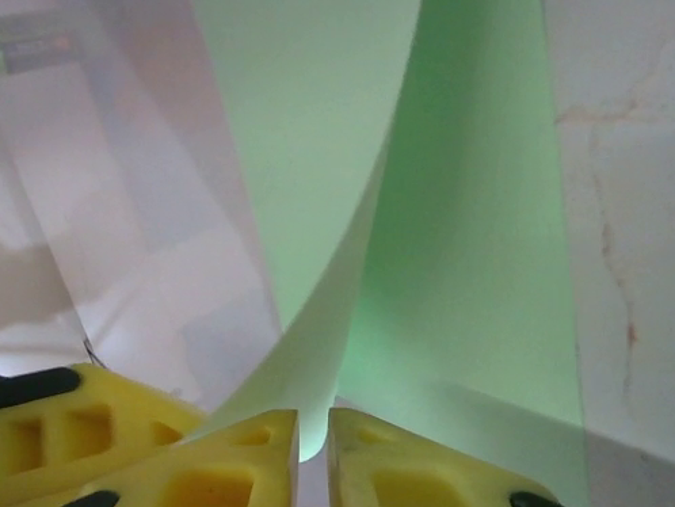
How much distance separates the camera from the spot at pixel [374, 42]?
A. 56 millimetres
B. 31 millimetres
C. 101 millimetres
C

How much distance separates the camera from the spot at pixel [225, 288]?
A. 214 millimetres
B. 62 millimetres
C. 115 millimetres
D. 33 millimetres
A

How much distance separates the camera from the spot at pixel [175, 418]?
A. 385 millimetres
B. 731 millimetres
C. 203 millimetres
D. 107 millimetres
D

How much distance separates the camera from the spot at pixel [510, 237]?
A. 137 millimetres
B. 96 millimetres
B

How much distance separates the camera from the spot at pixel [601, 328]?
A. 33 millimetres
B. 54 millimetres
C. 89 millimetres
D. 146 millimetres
C

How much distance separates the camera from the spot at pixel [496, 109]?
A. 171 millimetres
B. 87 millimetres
B

